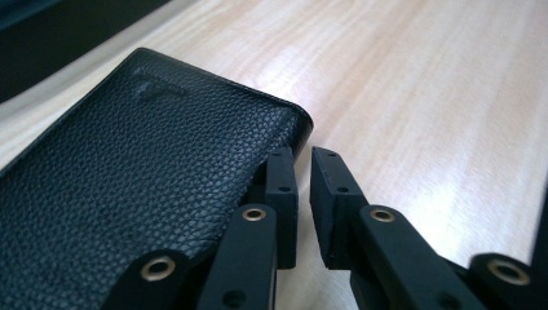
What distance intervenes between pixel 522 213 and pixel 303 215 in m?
0.095

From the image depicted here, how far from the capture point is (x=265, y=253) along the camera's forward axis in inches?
2.20

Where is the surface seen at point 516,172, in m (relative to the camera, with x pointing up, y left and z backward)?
(-0.008, -0.110, -0.126)

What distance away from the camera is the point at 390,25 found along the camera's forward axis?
177mm

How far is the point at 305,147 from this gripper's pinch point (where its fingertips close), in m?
0.017

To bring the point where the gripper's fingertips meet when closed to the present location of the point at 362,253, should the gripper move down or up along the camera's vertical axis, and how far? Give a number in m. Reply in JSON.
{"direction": "down", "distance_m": 0.017}

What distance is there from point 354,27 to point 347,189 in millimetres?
136

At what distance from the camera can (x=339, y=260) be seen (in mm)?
78

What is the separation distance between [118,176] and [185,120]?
0.093 feet

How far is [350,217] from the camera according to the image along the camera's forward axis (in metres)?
0.074

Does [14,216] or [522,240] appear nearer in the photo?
[14,216]

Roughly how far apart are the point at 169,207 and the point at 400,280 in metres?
0.065

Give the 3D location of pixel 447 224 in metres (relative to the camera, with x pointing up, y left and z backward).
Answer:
(-0.028, -0.071, -0.114)

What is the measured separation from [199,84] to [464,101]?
0.135 m

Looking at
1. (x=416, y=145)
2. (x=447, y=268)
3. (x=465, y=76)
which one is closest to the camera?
(x=447, y=268)

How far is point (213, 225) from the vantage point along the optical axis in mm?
83

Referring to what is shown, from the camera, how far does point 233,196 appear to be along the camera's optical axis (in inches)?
3.43

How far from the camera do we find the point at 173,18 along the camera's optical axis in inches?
6.93

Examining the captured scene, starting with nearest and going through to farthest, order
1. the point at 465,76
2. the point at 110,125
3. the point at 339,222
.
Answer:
the point at 339,222 → the point at 110,125 → the point at 465,76

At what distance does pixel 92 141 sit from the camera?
0.310 feet

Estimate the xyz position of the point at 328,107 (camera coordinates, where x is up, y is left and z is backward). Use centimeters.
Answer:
(2.4, -2.8, -14.3)

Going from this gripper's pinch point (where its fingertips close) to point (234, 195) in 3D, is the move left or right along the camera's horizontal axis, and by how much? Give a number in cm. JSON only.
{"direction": "left", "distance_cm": 2.2}

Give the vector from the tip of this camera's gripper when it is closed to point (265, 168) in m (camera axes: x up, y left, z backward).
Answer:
(0.003, 0.012, 0.021)

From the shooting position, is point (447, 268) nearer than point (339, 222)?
Yes

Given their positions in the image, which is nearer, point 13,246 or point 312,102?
point 13,246

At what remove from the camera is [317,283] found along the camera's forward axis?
0.102 meters
